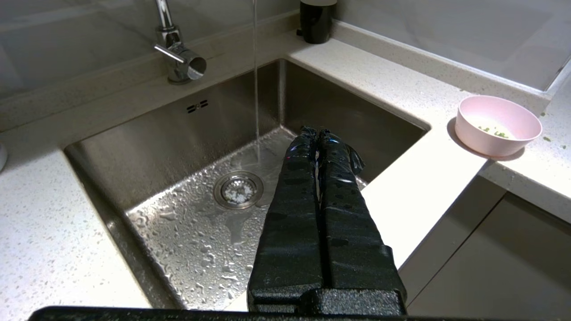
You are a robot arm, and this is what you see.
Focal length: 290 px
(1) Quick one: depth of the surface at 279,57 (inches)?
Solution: About 27.8 in
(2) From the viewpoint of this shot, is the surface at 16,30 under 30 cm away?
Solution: No
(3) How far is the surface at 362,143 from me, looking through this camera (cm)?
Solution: About 65.2 cm
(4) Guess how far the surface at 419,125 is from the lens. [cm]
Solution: About 53.5 cm
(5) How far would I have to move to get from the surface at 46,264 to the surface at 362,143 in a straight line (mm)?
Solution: About 574 mm
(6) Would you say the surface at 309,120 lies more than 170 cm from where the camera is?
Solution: No
